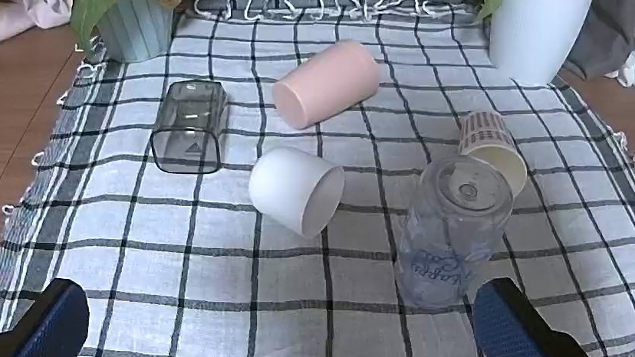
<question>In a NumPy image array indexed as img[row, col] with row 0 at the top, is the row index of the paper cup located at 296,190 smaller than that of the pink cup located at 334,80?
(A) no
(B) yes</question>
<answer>A</answer>
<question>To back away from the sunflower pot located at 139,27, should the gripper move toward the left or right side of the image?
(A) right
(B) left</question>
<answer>A</answer>
